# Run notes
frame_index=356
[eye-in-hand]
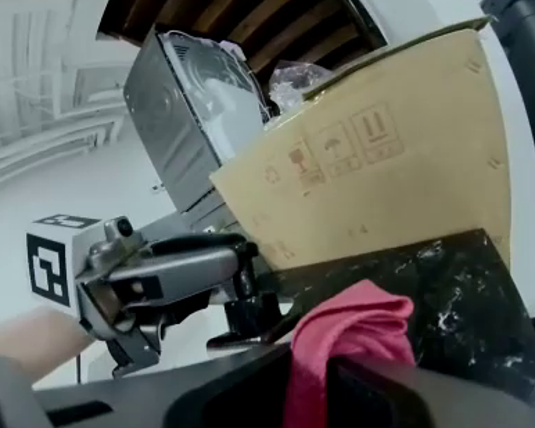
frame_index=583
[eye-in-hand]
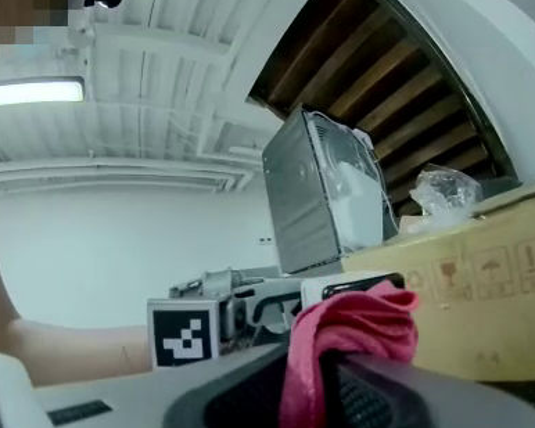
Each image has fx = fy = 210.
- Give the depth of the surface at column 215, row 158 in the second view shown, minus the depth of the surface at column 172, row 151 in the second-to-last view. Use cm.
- 134.2 cm
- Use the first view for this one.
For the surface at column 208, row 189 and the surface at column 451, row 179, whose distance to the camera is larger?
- the surface at column 208, row 189
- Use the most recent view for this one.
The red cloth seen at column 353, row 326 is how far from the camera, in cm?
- 8.8 cm
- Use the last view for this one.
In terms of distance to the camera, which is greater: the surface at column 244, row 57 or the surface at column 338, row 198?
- the surface at column 244, row 57
